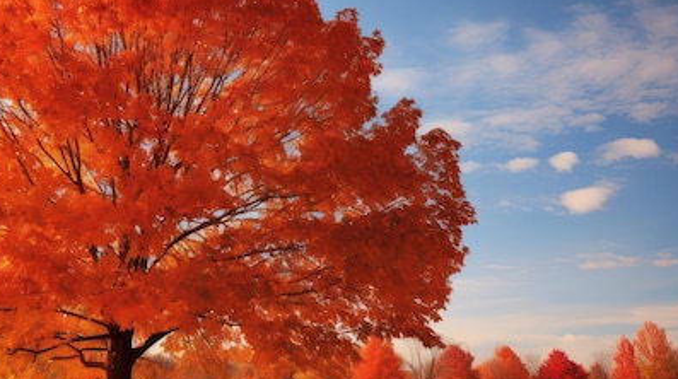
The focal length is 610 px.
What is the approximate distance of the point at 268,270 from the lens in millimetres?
13792

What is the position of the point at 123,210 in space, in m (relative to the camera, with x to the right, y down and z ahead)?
(-4.09, 0.40, 11.23)

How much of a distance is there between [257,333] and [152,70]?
658 centimetres

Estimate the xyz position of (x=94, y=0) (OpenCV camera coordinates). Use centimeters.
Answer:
(-525, -407, 1285)

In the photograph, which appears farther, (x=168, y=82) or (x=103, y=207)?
(x=168, y=82)

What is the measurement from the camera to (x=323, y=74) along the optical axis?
14.3 meters

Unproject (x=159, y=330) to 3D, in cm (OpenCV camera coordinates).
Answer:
(-416, 327, 1364)

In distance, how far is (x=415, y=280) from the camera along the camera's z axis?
1347cm

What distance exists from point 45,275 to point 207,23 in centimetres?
638

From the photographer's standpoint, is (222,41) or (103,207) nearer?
(103,207)

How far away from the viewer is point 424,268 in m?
13.4

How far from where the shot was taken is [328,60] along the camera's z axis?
14.1 m

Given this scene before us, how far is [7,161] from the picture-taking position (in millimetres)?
12009

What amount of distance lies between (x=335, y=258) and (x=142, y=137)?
16.4 ft

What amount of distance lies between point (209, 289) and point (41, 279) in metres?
3.15

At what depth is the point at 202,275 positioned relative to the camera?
11.7 meters

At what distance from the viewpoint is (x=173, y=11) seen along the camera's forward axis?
12899 mm

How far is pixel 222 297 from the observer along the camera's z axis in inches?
457

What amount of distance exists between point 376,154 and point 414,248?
2132 mm

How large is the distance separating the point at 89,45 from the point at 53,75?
1720 millimetres
